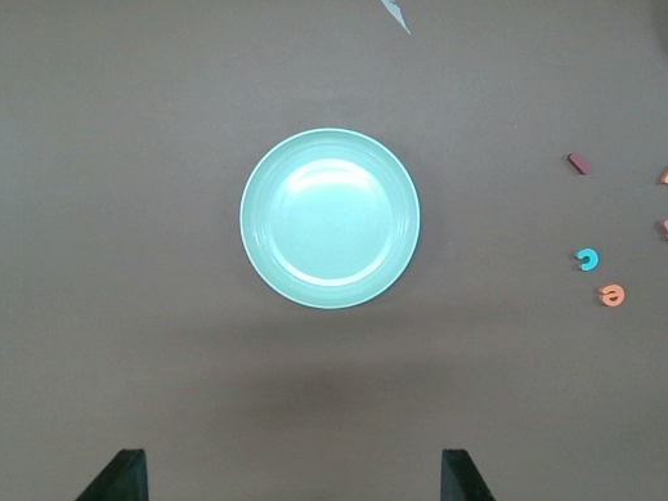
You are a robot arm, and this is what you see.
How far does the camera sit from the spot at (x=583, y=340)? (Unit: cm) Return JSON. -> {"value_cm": 58.0}
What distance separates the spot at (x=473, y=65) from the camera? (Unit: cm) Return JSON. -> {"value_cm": 55.7}
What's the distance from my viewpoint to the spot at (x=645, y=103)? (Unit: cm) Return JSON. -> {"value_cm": 55.8}
